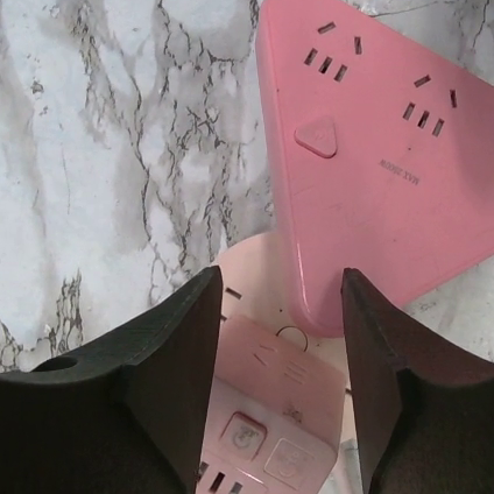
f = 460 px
* **measured depth of the triangular power strip:** 17 cm
* **lateral move to align with the triangular power strip:** Right by 5 cm
